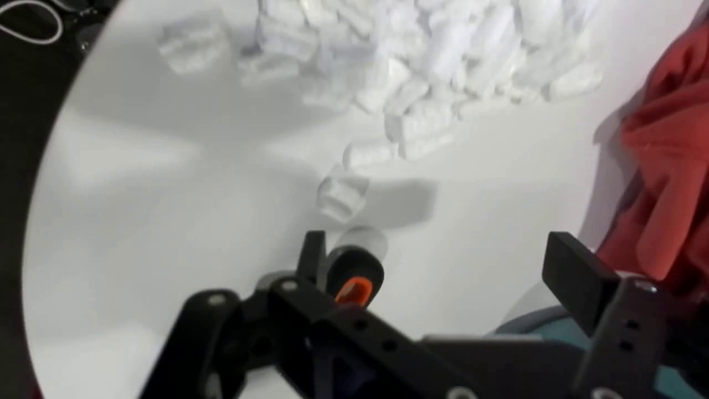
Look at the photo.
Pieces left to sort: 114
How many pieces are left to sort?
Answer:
114 pieces
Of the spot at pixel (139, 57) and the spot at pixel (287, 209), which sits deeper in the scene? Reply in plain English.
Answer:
The spot at pixel (287, 209) is the more distant one.
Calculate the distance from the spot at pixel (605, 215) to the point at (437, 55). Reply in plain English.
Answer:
Looks like 17.9 cm.
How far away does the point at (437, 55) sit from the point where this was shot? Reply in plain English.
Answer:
Depth: 22.6 cm.
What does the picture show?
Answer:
A black gripper is over a white table with a heap of small white pieces, a black and orange object, and red fabric at the right.
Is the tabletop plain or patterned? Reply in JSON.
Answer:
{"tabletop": "plain"}
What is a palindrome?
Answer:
A palindrome is a word or phrase that reads the same forwards and backwards.
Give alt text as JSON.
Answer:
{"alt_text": "Black gripper above a white table scattered with small white pieces, with red cloth to the right"}
